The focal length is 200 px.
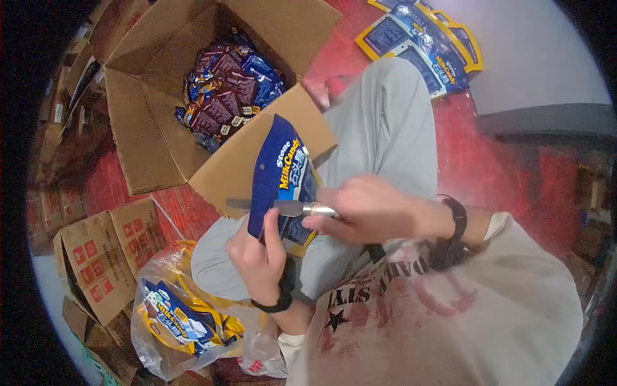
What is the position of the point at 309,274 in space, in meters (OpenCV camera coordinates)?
(-0.041, 0.174, 0.437)

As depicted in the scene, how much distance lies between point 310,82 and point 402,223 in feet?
1.68

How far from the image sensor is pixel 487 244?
226 mm

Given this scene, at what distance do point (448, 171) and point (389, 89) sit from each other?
44.1cm

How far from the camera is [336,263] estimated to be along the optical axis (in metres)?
0.46

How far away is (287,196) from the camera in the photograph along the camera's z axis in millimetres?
290

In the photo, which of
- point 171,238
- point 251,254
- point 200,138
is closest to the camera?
point 251,254

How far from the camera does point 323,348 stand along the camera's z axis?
23.9cm

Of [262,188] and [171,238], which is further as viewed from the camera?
[171,238]

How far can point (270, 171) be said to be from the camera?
263mm

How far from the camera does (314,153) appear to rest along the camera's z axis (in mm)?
382

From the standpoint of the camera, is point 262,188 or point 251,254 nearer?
point 251,254

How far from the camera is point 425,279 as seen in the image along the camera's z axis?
0.25m

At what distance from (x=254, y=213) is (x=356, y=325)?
8.37 inches

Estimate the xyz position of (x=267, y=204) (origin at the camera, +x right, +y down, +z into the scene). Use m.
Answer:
(-0.076, 0.006, 0.246)

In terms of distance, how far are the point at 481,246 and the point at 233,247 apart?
1.176ft

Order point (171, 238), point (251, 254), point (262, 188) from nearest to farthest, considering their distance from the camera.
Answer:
1. point (251, 254)
2. point (262, 188)
3. point (171, 238)

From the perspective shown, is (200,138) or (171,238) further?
(171,238)

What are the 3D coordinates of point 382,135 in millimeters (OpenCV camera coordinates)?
(103, -118, 343)

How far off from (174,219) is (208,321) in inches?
15.44

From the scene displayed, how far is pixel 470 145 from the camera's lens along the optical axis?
554mm

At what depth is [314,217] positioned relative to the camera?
25.6 cm

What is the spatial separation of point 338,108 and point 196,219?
569 millimetres
